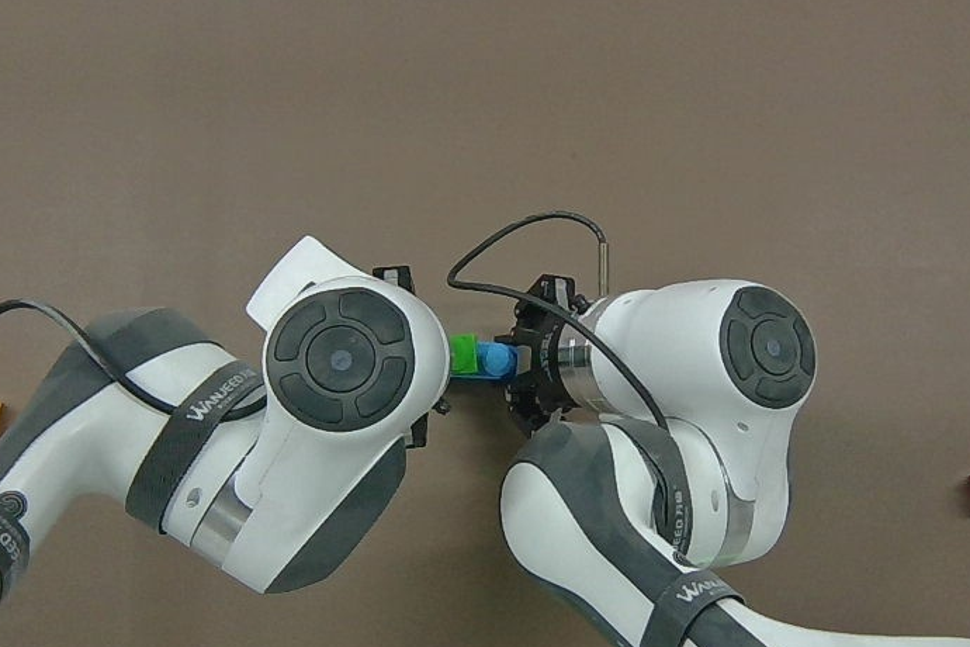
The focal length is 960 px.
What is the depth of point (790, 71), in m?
0.89
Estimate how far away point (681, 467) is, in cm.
54.5
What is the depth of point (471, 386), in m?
0.85
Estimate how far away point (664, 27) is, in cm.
89.1
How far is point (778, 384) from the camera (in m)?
0.53
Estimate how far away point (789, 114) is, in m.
0.88
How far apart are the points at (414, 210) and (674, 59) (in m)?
0.28
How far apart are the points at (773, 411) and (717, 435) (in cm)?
3.9
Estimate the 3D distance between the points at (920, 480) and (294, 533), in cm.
57.8
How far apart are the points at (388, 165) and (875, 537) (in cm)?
54.8
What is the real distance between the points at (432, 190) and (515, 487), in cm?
41.2
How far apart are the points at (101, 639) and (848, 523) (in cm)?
65.0
